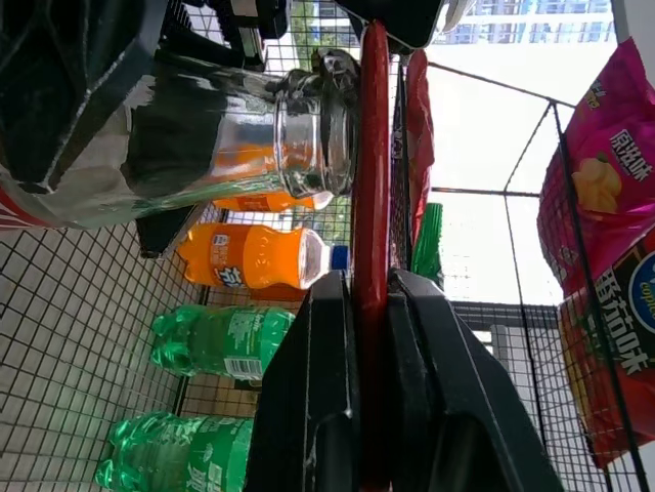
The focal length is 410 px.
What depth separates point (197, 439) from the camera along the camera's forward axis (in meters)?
0.269

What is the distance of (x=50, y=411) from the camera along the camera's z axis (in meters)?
0.231

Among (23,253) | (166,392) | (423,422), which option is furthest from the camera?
(166,392)

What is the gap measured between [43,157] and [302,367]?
5.7 centimetres

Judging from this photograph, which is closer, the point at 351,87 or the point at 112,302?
the point at 351,87

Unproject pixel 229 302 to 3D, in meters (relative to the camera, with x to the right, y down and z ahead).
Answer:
(-0.097, 0.060, 0.418)

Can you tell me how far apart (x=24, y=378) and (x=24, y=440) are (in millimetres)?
34

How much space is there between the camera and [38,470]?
22.5 centimetres

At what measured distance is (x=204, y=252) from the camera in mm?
359

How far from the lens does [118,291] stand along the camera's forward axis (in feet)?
0.959

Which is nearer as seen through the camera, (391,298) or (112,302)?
(391,298)

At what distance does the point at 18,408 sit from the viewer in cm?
20.9

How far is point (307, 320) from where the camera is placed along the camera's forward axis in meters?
0.071

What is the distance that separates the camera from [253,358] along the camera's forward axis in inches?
12.29

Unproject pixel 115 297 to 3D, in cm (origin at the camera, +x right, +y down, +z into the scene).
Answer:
(-15.0, 3.8, 28.8)

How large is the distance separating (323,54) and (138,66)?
4.9 cm

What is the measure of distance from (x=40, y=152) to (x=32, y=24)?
2.1 cm

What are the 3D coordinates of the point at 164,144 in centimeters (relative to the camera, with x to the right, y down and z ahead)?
(-3.8, -2.4, 9.6)

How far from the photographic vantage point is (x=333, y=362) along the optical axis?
6.2 cm

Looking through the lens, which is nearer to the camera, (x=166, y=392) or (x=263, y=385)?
(x=263, y=385)

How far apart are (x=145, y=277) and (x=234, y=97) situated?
0.265m

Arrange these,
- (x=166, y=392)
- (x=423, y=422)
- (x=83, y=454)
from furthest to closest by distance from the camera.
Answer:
(x=166, y=392) > (x=83, y=454) > (x=423, y=422)
